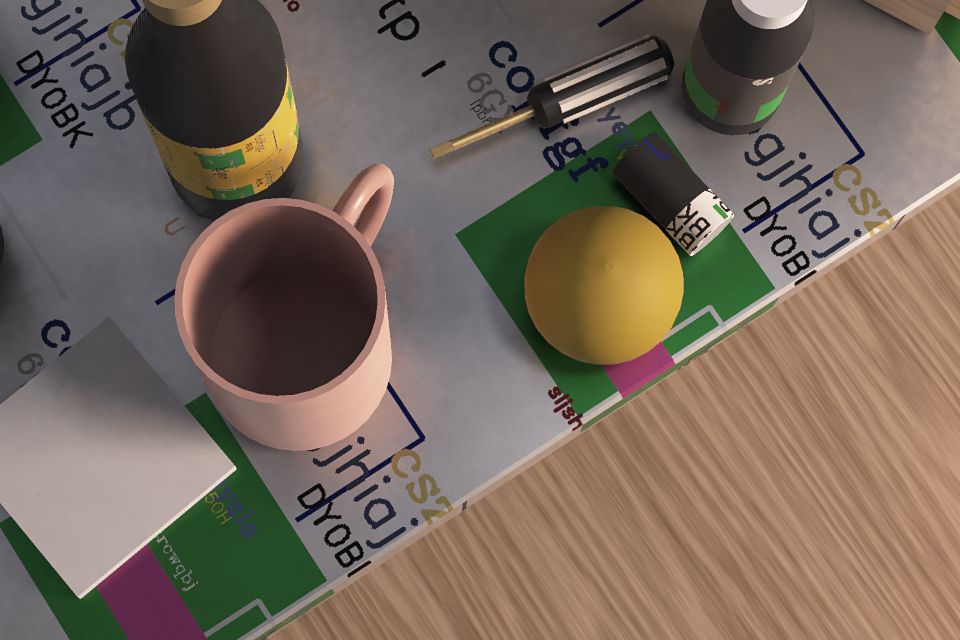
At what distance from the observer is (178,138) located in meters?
0.893

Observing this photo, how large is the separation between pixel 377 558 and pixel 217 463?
3.09 inches

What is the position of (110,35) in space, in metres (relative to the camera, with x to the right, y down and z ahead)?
(-0.164, -0.126, 1.029)

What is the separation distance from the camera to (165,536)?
0.982 metres

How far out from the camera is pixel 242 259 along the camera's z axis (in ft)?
3.138

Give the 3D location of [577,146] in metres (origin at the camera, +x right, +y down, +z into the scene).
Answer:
(0.043, -0.076, 1.022)

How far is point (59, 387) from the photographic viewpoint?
0.986 meters

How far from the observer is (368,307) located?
3.283 feet

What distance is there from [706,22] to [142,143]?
256mm

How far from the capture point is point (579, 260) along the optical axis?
3.098ft

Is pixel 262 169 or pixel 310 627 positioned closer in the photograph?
pixel 262 169

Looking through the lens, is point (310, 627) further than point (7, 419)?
Yes

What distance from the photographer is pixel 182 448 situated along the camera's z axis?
0.981m

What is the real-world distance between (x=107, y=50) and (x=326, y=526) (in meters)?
0.233

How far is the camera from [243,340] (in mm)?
997

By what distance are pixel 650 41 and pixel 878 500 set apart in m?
0.960

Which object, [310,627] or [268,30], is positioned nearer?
[268,30]
